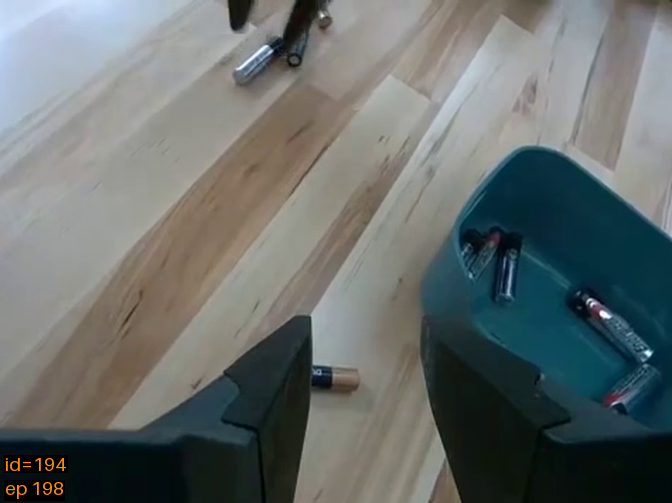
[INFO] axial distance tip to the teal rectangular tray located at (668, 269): 12.2 cm
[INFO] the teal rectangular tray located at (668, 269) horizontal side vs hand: right
